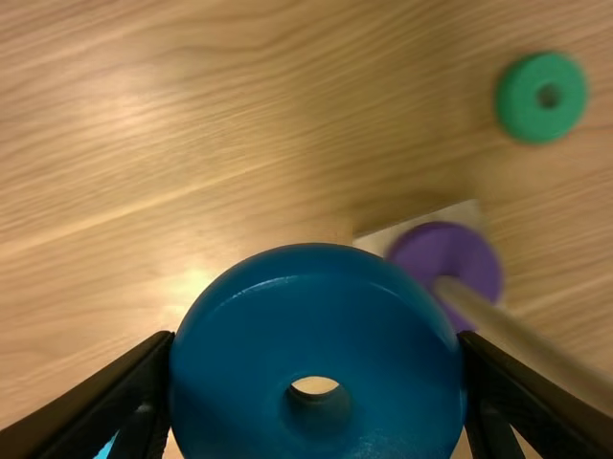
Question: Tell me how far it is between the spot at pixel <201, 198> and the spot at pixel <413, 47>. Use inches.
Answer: roughly 6.8 in

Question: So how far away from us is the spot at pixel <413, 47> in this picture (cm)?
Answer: It's roughly 24.7 cm from the lens.

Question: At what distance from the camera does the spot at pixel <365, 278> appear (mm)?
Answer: I'd say 71 mm.

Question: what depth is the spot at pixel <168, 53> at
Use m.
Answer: I'd estimate 0.240 m.

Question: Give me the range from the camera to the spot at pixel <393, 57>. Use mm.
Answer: That's 248 mm.

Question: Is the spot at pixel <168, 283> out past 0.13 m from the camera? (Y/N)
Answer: Y

